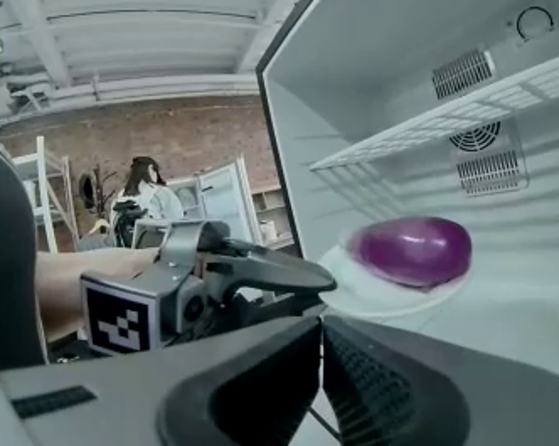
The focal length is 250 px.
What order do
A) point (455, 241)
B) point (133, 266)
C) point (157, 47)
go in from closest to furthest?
point (455, 241) → point (133, 266) → point (157, 47)

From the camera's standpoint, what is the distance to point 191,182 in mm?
2362

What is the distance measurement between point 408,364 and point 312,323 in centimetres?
4.4

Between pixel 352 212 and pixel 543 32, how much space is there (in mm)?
366

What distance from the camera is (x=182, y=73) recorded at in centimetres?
268.0

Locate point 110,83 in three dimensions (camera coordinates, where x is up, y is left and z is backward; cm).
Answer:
(131.4, 173.7, -216.2)

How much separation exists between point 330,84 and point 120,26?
8.524 feet

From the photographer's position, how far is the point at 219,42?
2376mm

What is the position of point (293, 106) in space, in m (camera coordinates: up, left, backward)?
(0.171, -0.017, -0.354)

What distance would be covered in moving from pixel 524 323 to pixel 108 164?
313.5 cm

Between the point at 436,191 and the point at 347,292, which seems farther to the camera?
the point at 436,191

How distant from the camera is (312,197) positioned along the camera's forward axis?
360 mm

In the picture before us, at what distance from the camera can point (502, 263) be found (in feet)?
0.95

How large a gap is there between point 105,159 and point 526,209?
123.75 inches

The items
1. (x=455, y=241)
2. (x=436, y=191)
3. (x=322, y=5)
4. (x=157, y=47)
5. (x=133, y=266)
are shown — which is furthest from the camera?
(x=157, y=47)

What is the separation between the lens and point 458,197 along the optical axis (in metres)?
0.34

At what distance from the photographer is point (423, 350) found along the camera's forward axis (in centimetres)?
7.0

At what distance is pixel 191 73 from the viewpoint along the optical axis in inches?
107.04

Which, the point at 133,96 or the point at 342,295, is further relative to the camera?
the point at 133,96

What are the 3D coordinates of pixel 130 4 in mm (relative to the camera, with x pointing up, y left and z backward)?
(1747, 1342, -1595)

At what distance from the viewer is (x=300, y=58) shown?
32.4 centimetres

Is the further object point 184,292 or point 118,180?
point 118,180

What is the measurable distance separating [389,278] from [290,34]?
318mm
